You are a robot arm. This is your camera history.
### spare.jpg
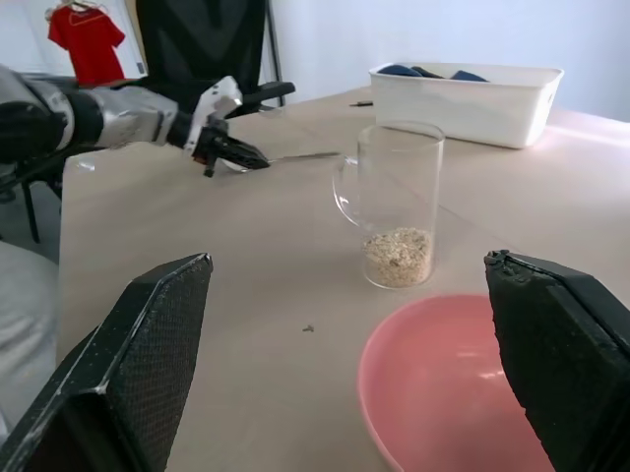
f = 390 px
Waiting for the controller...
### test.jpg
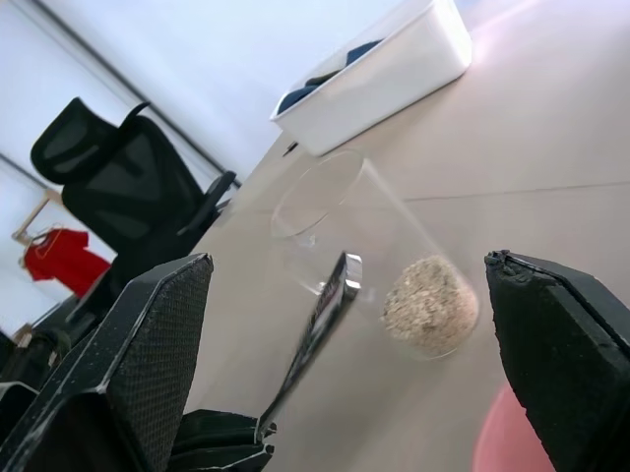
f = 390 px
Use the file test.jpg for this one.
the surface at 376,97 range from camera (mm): 476
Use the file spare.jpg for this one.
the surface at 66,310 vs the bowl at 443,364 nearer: bowl at 443,364
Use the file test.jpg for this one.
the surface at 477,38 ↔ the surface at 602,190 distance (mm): 327
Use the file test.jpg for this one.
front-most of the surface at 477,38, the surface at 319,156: surface at 477,38
